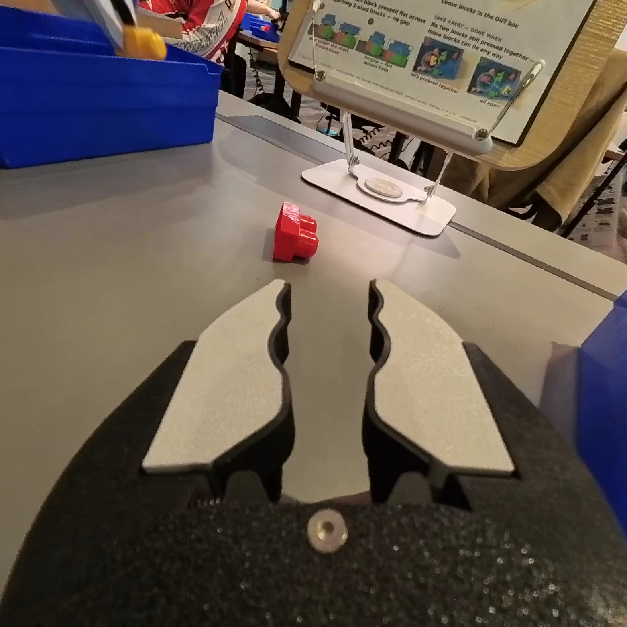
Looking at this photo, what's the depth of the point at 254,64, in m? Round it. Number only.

3.49

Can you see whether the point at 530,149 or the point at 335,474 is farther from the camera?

point at 530,149

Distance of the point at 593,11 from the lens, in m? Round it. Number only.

0.30

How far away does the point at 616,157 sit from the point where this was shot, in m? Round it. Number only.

1.63

